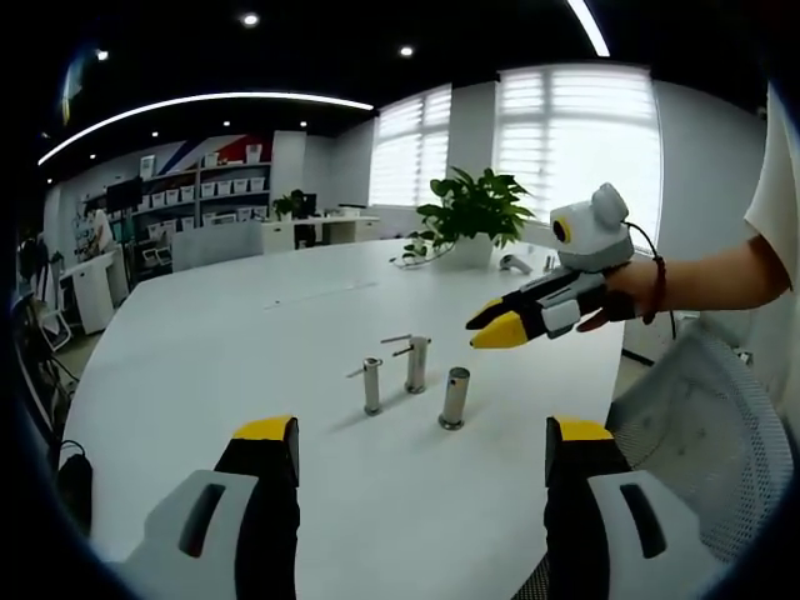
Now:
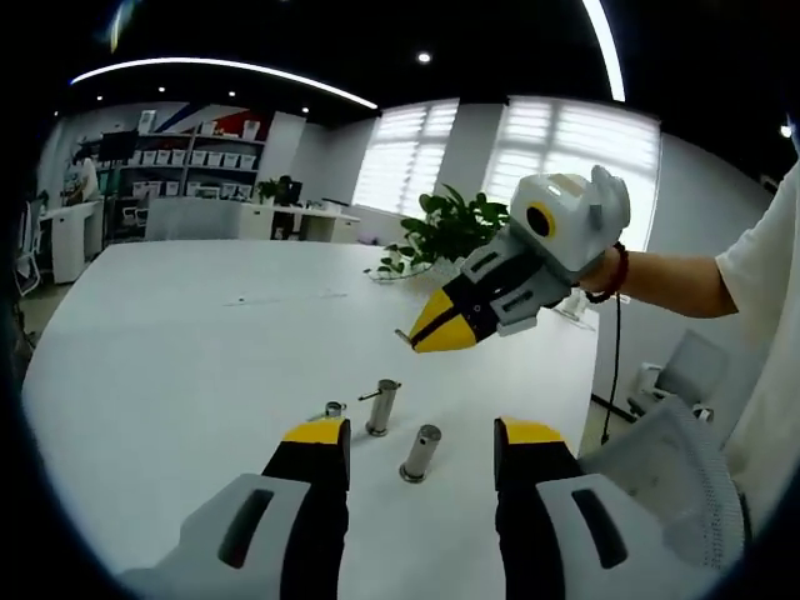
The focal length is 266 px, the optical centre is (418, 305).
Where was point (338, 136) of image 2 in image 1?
[341, 143]
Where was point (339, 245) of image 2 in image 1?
[362, 243]
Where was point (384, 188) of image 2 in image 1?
[397, 183]
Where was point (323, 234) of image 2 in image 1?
[345, 237]
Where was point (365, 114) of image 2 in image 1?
[363, 116]
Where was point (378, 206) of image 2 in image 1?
[395, 203]
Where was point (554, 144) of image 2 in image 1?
[552, 111]
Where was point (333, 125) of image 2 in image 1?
[334, 133]
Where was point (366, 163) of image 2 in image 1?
[375, 163]
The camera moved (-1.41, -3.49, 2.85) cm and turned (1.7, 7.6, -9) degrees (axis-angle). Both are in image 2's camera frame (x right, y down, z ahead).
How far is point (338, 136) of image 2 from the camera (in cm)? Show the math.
Same point in image 1: (341, 143)
Lens distortion: too large to triangulate
Depth by eye ~ 455.0 cm
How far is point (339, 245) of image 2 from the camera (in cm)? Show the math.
Same point in image 1: (362, 243)
Lens distortion: small
With the camera's turn undone = (362, 243) rotated by (-1.7, -7.6, 9) degrees = (335, 238)
Disparity in y = 238 - 245 = -7 px, too small to triangulate
Depth by eye ~ 119.3 cm
